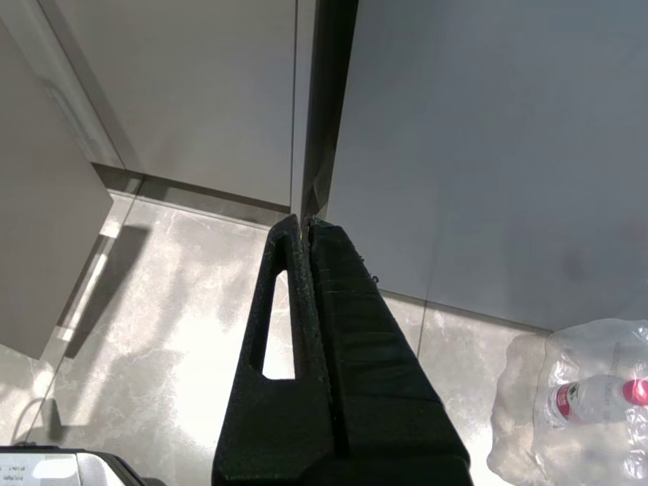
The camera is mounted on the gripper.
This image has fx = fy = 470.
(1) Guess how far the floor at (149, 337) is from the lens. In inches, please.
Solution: 33.0
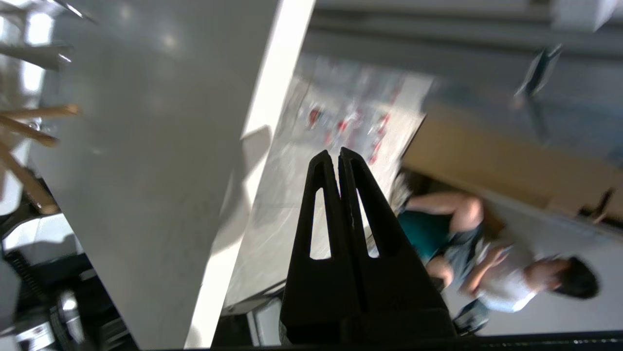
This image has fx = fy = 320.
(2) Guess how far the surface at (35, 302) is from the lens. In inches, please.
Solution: 23.5
